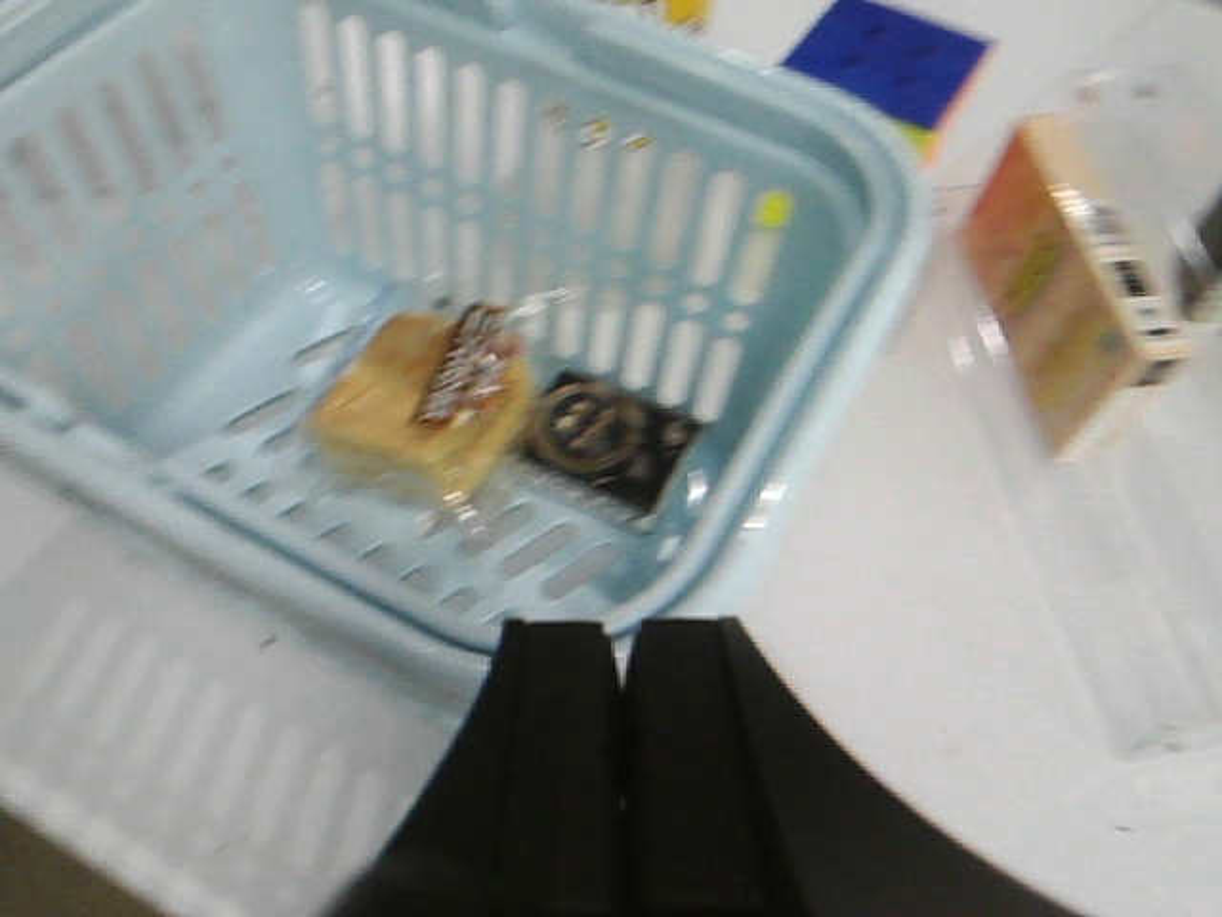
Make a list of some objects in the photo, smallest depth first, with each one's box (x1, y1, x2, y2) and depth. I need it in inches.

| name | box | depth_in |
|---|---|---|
| light blue plastic basket | [0, 0, 928, 651] | 16.6 |
| black square electronic part | [523, 371, 701, 529] | 16.7 |
| brown cardboard box | [960, 115, 1191, 458] | 16.7 |
| clear plastic container | [951, 69, 1222, 757] | 17.6 |

